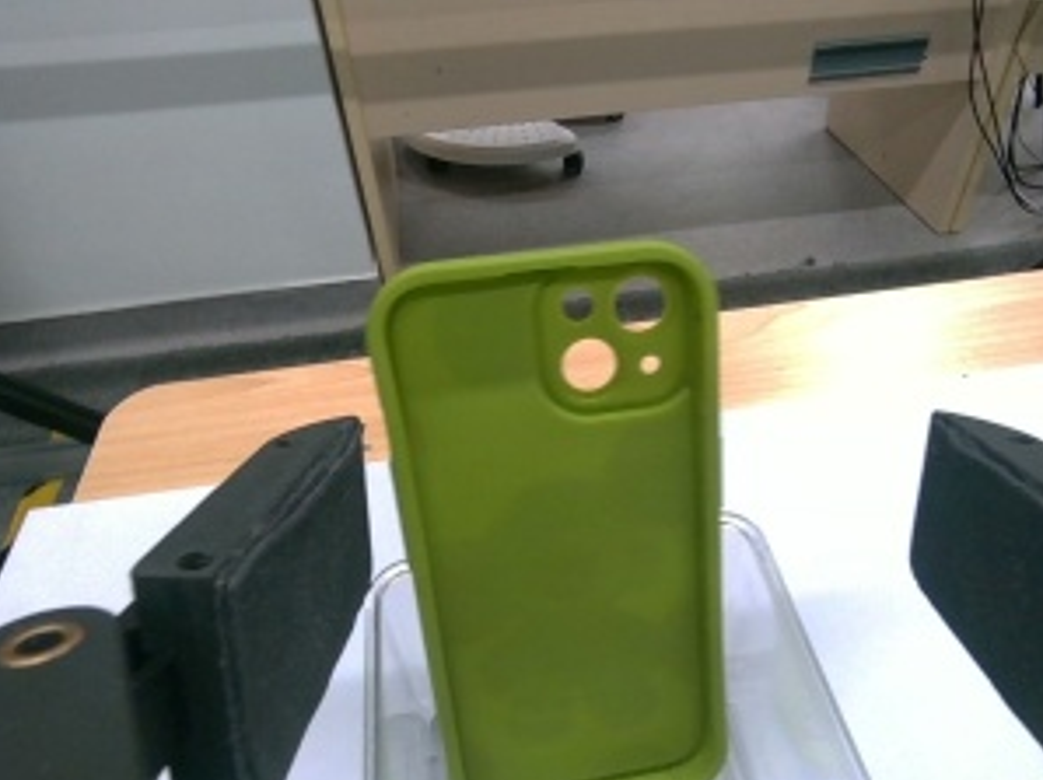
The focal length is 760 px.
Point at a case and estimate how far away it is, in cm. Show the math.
Location: (565, 540)
Opposite edges: (408, 554), (718, 521)
Span in pixels = √((718 - 408)² + (554 - 521)²) = 312 px
Real span ≈ 7.6 cm
Depth = focal length · real span / span in pixels = 760 · 7.6 / 312 = 18.5 cm
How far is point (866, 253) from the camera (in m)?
1.592
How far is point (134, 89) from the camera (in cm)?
113.2
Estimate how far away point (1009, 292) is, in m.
0.430
